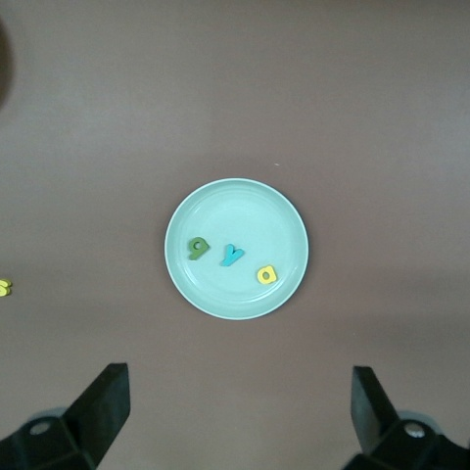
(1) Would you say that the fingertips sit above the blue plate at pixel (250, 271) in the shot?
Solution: No.
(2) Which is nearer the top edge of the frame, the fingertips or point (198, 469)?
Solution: The fingertips.
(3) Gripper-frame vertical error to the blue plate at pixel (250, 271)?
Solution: Down 0.035 m.
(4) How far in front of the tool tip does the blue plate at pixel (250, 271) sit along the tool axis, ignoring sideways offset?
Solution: 0.382 m.
